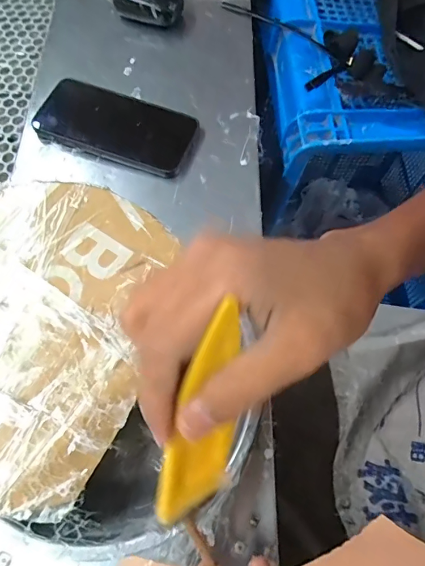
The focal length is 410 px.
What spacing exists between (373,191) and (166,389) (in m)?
1.269

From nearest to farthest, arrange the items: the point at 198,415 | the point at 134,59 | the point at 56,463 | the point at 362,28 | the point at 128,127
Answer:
the point at 198,415 → the point at 56,463 → the point at 128,127 → the point at 134,59 → the point at 362,28

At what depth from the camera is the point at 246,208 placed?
0.394 m

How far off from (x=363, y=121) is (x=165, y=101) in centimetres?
21.8

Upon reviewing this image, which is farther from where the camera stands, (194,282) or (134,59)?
(134,59)

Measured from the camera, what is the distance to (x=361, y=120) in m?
0.453

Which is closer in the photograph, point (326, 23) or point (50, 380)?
point (50, 380)

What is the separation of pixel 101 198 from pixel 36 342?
0.392 ft

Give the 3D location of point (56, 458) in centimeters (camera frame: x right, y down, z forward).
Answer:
(-9.4, 10.6, 24.6)

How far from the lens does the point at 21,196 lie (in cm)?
32.1

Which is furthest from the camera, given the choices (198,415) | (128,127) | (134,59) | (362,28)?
(362,28)

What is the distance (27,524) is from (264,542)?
15.9cm

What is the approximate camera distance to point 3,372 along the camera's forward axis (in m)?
0.267

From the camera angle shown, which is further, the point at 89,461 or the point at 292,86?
the point at 292,86

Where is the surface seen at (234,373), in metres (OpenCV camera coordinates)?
(0.009, 0.037, 0.167)

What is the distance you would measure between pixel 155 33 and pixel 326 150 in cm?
25.3

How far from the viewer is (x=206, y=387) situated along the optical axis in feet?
0.549

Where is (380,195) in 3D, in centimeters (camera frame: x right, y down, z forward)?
(53.1, -27.7, 129.5)

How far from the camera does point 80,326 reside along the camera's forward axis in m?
0.280

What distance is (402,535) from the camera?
0.775 ft

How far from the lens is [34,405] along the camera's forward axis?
0.851ft

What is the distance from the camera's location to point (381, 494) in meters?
0.332

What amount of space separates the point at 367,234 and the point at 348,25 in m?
0.429
